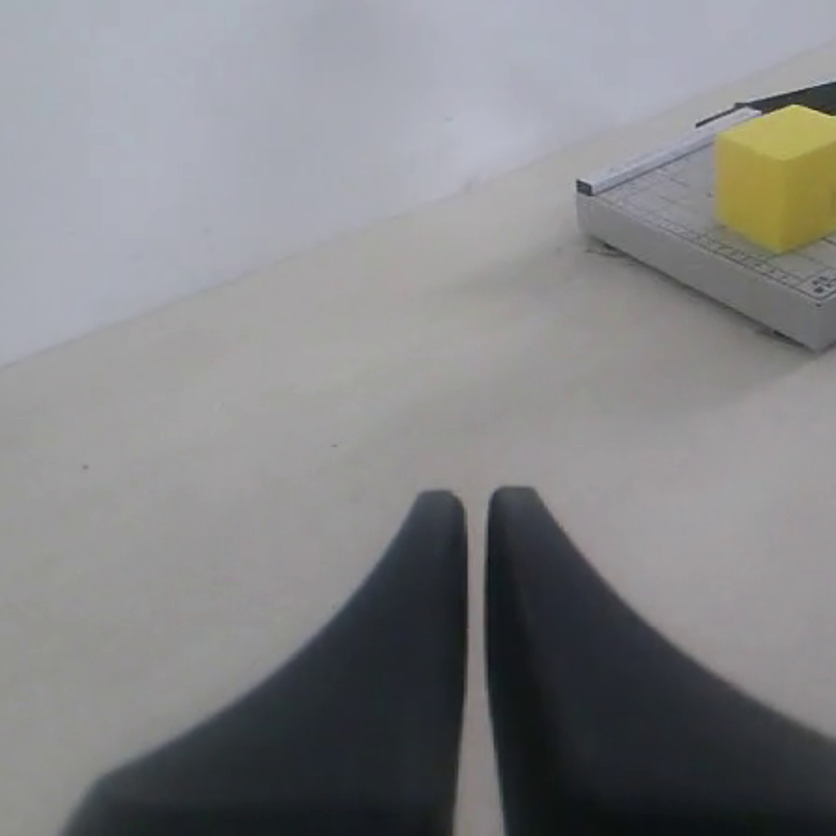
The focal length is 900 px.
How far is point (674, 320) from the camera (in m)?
0.562
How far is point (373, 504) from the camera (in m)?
0.470
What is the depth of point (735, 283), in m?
0.541
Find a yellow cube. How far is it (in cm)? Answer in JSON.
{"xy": [788, 163], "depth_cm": 50.6}
